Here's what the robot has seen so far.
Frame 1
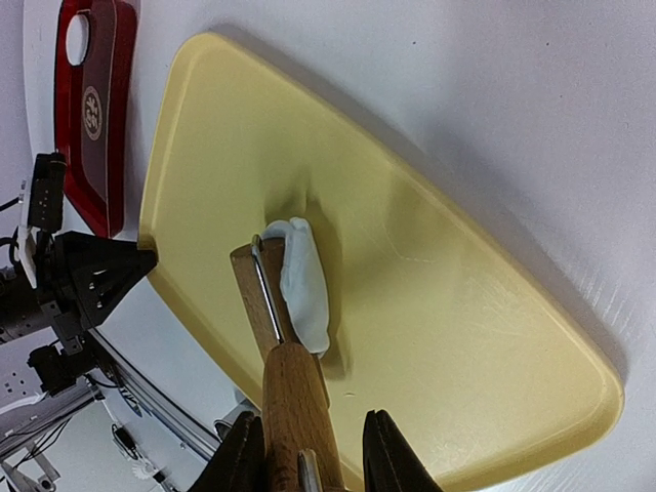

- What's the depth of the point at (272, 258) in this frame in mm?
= 163
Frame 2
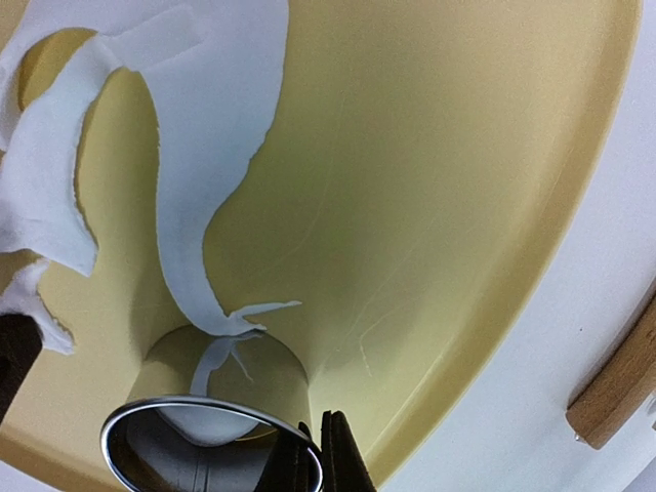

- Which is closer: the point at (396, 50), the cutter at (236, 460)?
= point at (396, 50)
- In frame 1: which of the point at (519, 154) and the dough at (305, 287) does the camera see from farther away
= dough at (305, 287)
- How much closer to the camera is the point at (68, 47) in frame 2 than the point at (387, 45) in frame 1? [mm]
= 63
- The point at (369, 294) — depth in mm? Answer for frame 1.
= 174
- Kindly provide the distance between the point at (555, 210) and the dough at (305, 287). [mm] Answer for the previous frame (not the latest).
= 112
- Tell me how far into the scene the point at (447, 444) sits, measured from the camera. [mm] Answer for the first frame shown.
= 181
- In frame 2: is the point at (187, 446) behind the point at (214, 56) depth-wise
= Yes
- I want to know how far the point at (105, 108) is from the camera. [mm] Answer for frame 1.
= 268
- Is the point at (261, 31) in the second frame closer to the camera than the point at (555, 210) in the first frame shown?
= Yes
